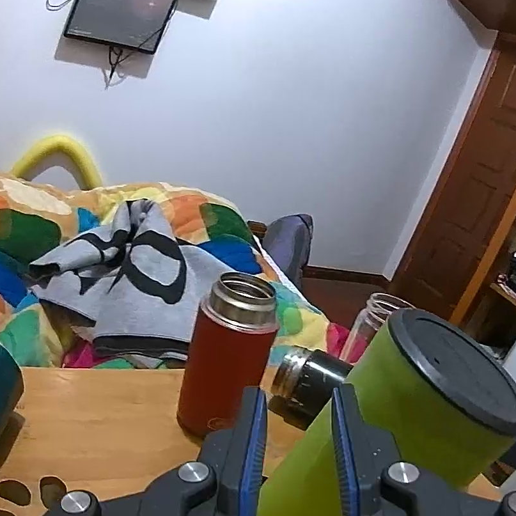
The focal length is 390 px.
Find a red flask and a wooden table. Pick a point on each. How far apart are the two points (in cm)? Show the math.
Red flask: at (227, 366), depth ≈ 27.1 cm
Wooden table: at (80, 461), depth ≈ 22.8 cm
Gap across the image ≈ 12.4 cm
Depth gap = 27.1 - 22.8 = 4.3 cm
Distance = √(gap across the image² + depth gap²) = √(12.4² + 4.3²) = 13.1 cm
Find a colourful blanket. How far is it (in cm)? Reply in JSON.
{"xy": [26, 233], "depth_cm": 61.6}
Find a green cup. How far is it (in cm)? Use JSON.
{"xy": [305, 509], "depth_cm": 13.5}
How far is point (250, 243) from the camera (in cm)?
97.1
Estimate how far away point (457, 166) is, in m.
2.37
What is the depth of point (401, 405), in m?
0.11
